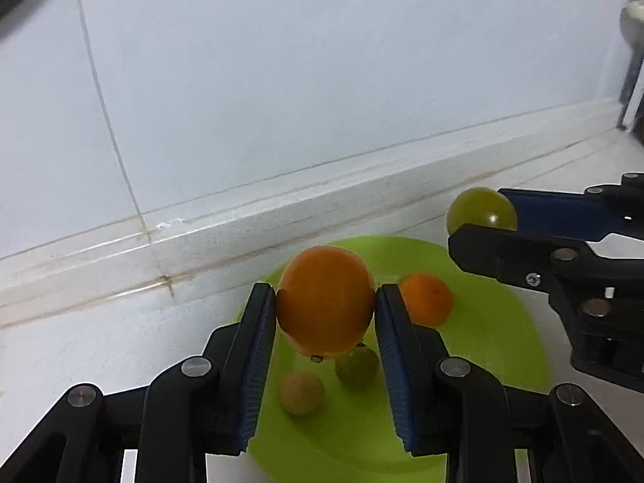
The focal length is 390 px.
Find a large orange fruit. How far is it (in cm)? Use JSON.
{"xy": [327, 287], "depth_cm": 11.3}
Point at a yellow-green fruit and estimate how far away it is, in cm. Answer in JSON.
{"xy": [479, 207], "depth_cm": 13.7}
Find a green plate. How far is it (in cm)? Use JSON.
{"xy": [341, 459], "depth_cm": 19.0}
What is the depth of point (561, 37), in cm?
36.5
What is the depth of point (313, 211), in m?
0.333
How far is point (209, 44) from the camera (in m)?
0.226
